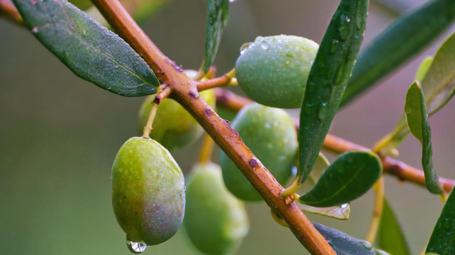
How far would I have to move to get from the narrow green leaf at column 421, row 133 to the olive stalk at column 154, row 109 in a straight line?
56 mm
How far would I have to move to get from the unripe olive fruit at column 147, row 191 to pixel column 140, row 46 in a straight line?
34 mm
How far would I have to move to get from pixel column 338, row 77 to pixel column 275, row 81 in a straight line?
20 mm
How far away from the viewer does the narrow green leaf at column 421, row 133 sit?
146 mm
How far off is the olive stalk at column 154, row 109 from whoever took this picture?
144 mm
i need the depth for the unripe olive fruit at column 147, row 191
139 mm
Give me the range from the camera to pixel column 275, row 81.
151 mm
